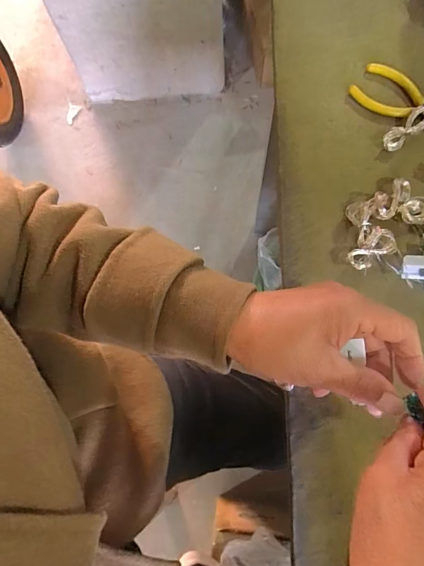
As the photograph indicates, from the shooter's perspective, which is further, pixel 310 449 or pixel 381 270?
pixel 381 270

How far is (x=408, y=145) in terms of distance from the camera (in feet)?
1.13

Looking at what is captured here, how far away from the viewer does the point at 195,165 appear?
1150mm

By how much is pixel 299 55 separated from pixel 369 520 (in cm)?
40.6

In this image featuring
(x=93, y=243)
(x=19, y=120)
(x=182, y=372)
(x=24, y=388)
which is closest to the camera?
(x=24, y=388)

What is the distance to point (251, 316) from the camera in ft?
0.74

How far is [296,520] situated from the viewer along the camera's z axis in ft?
0.91

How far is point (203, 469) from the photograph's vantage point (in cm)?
48.2

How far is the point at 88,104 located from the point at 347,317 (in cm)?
125.5

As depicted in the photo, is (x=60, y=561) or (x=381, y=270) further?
(x=381, y=270)

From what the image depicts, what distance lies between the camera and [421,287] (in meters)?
0.31

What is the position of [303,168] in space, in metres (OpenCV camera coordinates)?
(0.088, -0.110, 0.351)

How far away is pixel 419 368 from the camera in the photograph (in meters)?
0.23

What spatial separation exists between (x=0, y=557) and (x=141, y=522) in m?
0.19

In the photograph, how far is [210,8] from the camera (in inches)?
36.40

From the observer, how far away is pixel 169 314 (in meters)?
0.24

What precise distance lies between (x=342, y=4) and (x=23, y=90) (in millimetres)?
1112

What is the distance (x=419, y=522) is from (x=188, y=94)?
1.28m

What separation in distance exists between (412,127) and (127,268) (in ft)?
0.99

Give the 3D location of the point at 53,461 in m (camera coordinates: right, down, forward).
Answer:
(-0.086, 0.097, 0.203)

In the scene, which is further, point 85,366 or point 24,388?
point 85,366

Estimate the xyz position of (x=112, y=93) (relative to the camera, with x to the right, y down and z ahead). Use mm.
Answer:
(-315, -601, 1180)

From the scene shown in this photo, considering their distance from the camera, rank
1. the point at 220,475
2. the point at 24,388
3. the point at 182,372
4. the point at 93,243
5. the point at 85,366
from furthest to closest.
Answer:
the point at 220,475
the point at 182,372
the point at 85,366
the point at 93,243
the point at 24,388
